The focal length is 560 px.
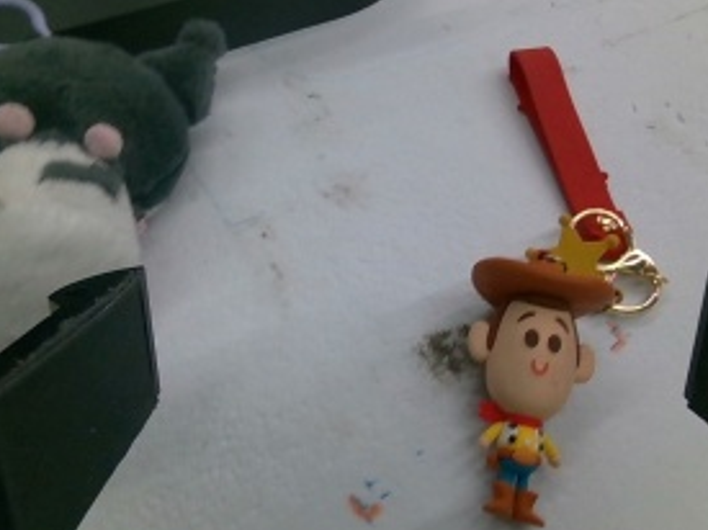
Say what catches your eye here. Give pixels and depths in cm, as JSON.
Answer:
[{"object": "grey-and-white plush toy", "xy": [39, 196], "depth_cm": 13.3}, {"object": "red strap", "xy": [559, 127], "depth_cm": 22.1}]

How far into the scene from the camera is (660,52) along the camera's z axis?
27.1cm

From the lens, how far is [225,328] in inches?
6.93

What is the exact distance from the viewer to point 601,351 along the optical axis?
17.8 cm

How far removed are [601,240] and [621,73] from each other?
4.64 inches

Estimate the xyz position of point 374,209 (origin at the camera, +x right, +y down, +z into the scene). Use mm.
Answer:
(8, -20, 206)

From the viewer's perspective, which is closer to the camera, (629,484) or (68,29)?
(629,484)

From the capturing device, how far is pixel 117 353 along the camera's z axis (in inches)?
3.19

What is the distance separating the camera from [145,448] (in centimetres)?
15.5

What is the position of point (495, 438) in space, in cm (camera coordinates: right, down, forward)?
(3.8, 4.7, 15.0)

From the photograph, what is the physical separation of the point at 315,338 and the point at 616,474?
0.096 m

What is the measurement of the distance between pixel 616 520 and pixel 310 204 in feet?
0.454

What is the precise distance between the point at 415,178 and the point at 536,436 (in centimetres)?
10.7

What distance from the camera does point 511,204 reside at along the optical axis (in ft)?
0.691

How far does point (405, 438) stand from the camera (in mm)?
160

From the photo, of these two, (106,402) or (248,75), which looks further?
(248,75)

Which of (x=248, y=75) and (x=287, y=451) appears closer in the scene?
(x=287, y=451)

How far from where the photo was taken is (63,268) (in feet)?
0.441
